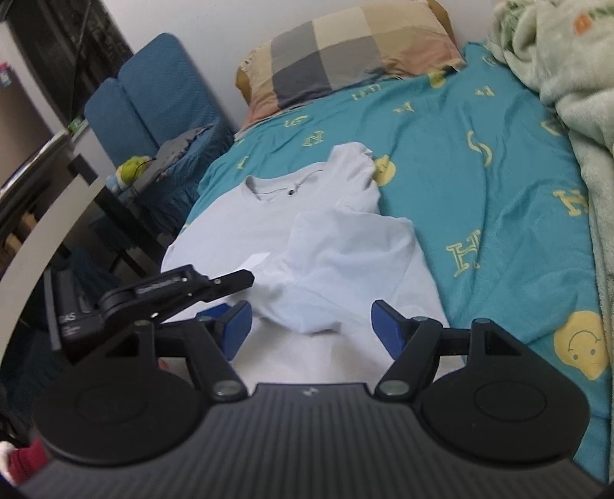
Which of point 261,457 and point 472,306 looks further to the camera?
point 472,306

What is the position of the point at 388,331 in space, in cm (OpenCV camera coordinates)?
(3.3, 4.1, 11.7)

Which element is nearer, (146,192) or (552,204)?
(552,204)

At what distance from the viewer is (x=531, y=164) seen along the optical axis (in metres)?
0.298

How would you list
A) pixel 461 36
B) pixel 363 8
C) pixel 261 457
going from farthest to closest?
pixel 461 36
pixel 363 8
pixel 261 457

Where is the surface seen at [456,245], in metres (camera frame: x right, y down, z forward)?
(0.150, 0.008, 0.270)

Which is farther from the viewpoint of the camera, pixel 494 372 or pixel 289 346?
pixel 289 346

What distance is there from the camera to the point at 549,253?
0.220 m

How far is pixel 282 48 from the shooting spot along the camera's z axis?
0.807 metres

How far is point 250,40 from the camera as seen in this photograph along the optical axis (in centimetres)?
95.3

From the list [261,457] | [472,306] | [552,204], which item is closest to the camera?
[261,457]

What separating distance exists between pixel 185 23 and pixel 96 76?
0.756 m

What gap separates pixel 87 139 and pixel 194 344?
6.346 ft

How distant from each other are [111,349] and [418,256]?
250 millimetres

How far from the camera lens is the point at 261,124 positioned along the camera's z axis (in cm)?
78.6

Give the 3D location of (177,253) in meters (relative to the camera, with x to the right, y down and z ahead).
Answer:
(-0.254, 0.029, 0.497)

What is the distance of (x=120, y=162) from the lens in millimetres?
1238

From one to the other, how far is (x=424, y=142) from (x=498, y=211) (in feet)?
0.604

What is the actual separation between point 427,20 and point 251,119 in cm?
67.6

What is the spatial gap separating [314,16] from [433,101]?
71.6cm

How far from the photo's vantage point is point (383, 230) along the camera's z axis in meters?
0.270

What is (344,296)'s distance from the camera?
0.838 feet

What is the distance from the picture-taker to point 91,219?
42.94 inches
